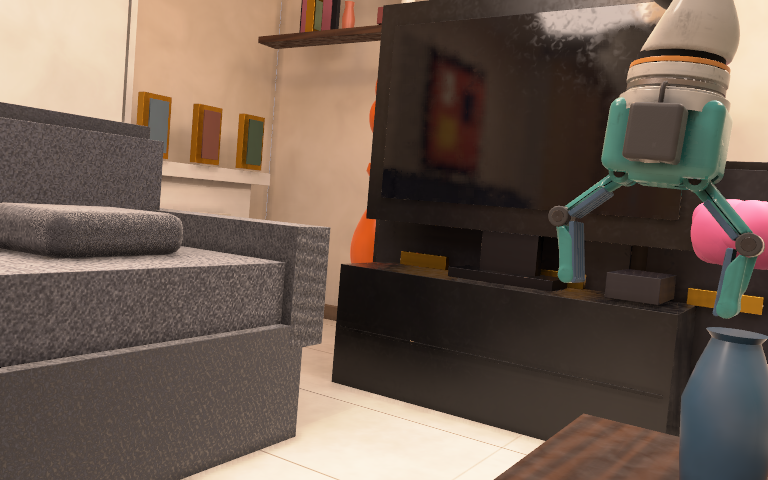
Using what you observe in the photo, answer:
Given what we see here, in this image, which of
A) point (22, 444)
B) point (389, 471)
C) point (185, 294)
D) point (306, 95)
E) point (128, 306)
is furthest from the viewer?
point (306, 95)

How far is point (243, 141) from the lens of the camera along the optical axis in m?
4.105

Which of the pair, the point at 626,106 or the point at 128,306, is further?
the point at 128,306

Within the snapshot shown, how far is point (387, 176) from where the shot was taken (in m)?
2.931

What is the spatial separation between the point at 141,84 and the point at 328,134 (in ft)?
4.065

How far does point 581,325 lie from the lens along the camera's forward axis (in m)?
2.277

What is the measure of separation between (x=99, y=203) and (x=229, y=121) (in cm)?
224.2

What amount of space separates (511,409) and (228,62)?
3.059 metres

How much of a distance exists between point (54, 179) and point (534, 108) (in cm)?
173.8

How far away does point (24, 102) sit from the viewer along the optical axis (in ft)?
10.048

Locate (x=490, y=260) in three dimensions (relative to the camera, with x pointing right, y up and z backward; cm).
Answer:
(43.3, -8.3, -268.1)

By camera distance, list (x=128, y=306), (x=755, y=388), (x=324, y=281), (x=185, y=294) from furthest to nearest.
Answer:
(x=324, y=281)
(x=185, y=294)
(x=128, y=306)
(x=755, y=388)

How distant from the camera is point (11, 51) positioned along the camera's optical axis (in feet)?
9.817

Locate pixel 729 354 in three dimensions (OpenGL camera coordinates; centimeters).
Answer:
(45.7, -15.1, -87.2)

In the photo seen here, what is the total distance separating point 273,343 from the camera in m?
2.054

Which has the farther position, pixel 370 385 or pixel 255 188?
pixel 255 188

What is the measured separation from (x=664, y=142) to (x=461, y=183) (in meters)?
2.335

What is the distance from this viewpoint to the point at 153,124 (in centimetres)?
352.7

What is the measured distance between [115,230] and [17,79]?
5.534 ft

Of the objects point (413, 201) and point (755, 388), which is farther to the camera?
point (413, 201)

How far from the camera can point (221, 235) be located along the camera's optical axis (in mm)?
2285

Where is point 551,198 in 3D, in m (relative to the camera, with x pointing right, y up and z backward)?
(0.640, 0.159, -2.518)

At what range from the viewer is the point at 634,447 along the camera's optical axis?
3.560 ft
